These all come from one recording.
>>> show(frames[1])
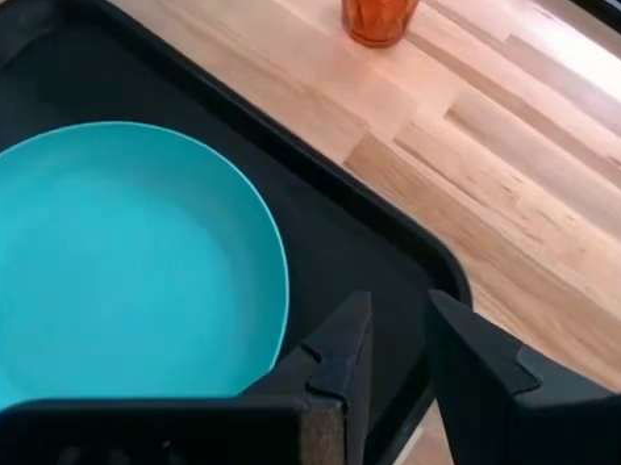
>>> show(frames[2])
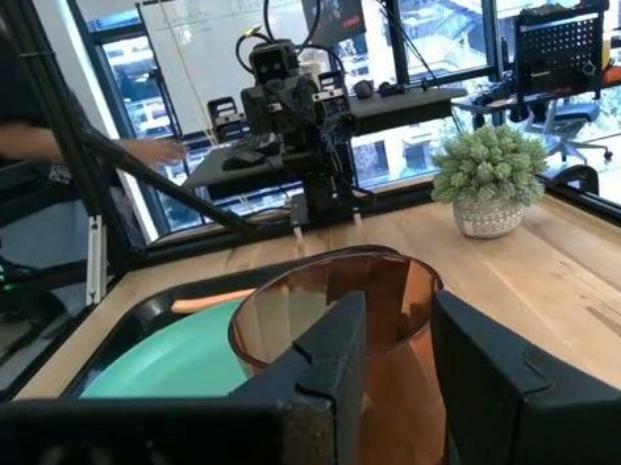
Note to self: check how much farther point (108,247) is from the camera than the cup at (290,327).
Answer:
569 millimetres
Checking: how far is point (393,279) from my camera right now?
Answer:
203 millimetres
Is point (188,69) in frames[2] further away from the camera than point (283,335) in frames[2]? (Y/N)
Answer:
Y
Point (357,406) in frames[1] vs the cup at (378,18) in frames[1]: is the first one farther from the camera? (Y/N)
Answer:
N
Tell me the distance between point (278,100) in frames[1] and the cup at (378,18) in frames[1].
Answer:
107 millimetres
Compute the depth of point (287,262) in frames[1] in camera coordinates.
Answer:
341 millimetres
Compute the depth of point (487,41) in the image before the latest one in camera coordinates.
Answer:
381 millimetres
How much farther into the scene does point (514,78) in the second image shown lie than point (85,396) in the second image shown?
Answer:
1836 millimetres
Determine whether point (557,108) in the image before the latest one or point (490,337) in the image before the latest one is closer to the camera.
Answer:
point (490,337) in the image before the latest one
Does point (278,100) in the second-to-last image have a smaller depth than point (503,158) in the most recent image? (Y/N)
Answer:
Y
